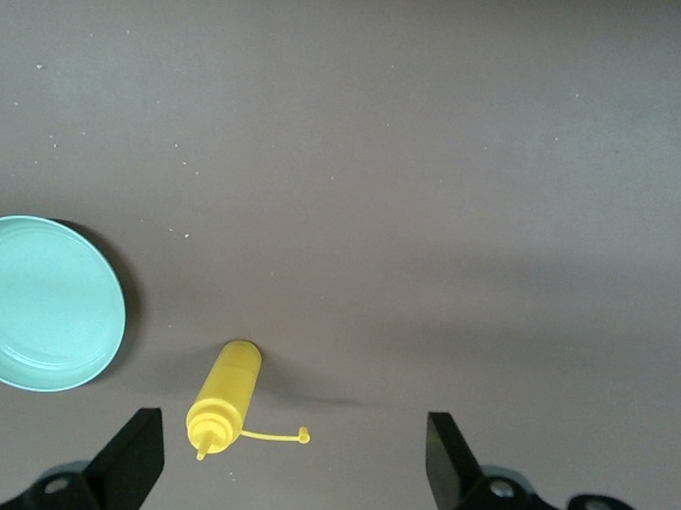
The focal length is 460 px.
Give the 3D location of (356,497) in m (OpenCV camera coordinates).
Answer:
(0.019, 0.298, 0.554)

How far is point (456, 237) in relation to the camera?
1.586 feet

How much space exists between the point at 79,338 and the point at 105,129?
23.5 cm

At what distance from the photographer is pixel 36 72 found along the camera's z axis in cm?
45.1

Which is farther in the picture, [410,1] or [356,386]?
[356,386]

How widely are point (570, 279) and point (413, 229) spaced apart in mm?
178

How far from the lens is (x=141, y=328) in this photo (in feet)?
1.672

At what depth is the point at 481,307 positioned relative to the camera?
49.9 centimetres

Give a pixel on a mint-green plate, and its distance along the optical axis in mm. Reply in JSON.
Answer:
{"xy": [34, 301], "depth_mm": 498}

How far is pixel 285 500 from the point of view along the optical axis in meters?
0.556

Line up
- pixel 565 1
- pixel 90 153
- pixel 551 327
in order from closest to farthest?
pixel 565 1, pixel 90 153, pixel 551 327

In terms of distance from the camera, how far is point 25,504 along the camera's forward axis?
98 mm

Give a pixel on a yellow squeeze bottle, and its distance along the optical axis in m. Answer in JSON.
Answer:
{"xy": [226, 398], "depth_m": 0.395}

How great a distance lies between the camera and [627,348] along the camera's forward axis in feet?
1.671

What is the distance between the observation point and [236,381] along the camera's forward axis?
0.431 meters

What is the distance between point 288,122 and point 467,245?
227 mm

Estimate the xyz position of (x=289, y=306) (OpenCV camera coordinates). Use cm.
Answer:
(-5.7, 5.7, 50.2)

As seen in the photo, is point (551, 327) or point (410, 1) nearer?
point (410, 1)

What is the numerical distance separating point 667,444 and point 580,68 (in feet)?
1.438
